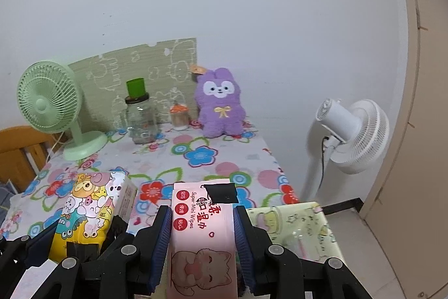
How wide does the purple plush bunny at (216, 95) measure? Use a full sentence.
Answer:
For the purple plush bunny at (216, 95), the width is 11.8 cm.
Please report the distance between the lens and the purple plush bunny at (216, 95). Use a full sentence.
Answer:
The purple plush bunny at (216, 95) appears at a camera distance of 54.7 cm.
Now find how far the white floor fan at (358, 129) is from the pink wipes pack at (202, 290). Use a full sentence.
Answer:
The pink wipes pack at (202, 290) and the white floor fan at (358, 129) are 69.8 cm apart.
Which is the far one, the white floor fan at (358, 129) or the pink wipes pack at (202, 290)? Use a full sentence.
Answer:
Comparing the pink wipes pack at (202, 290) and the white floor fan at (358, 129), the more distant object is the white floor fan.
